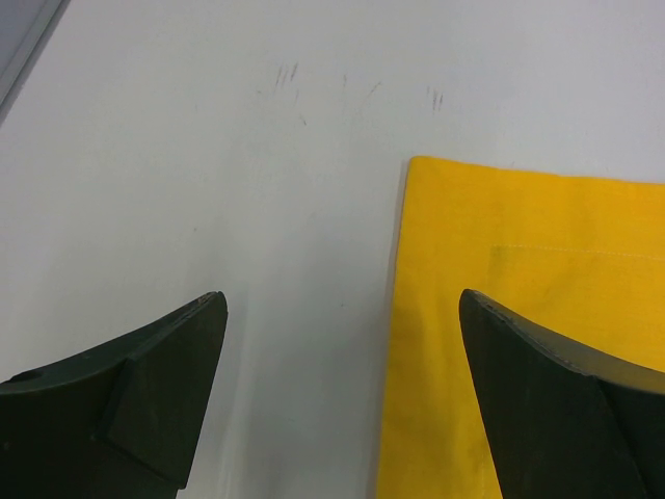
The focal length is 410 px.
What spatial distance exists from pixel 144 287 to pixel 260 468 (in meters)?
0.099

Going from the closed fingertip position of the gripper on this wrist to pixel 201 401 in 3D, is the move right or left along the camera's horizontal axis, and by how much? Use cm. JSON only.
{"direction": "left", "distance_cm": 4.4}

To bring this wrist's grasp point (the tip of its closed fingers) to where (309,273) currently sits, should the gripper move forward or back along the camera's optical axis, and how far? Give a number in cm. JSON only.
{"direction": "forward", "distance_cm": 4.7}

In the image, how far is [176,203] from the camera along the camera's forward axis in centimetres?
21.5

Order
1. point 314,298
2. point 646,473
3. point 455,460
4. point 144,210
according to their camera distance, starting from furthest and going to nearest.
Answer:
point 144,210 > point 314,298 > point 455,460 > point 646,473

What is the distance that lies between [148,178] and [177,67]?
8.5cm

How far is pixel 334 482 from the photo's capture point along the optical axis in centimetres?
15.9

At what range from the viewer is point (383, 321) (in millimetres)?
186

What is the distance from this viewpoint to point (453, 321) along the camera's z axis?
184mm

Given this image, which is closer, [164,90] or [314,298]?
[314,298]

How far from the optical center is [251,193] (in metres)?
0.216

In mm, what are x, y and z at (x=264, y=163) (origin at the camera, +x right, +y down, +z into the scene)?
(-40, -48, 224)

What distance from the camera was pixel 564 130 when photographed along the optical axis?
0.230 meters

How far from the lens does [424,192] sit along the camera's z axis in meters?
0.213

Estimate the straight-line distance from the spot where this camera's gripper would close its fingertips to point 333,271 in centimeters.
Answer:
4.8

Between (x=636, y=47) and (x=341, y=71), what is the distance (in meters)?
0.189

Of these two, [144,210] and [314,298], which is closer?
[314,298]

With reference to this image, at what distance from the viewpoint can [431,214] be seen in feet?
0.679

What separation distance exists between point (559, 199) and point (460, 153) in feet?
0.185

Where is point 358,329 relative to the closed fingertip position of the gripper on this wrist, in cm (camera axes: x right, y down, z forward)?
(0.9, 1.7, 3.6)

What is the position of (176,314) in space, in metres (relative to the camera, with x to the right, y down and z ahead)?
(-0.048, 0.019, 0.120)

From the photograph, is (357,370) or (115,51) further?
(115,51)

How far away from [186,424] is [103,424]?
0.136ft

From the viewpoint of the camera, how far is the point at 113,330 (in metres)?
0.187

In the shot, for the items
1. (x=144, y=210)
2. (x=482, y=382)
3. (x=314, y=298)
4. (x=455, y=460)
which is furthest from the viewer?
(x=144, y=210)

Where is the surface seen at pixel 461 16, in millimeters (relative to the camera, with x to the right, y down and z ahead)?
(84, -158, 272)
